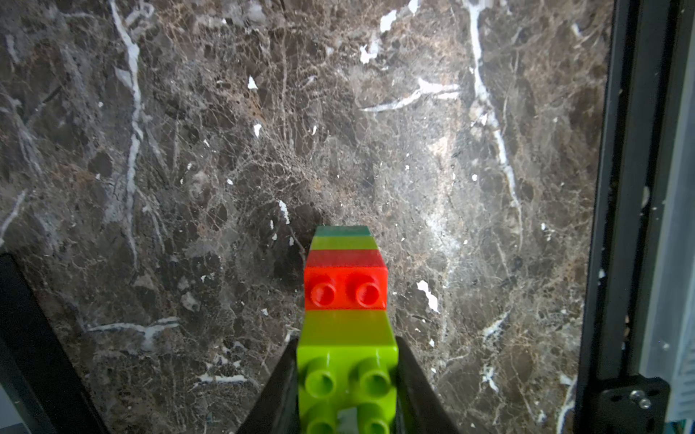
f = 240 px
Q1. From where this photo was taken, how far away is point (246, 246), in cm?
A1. 18.7

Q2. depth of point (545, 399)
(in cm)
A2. 22.9

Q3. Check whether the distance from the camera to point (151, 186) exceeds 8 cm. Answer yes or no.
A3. Yes

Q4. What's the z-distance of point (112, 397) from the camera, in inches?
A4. 8.1

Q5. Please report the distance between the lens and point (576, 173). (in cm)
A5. 19.0

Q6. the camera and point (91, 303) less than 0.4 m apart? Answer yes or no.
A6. Yes

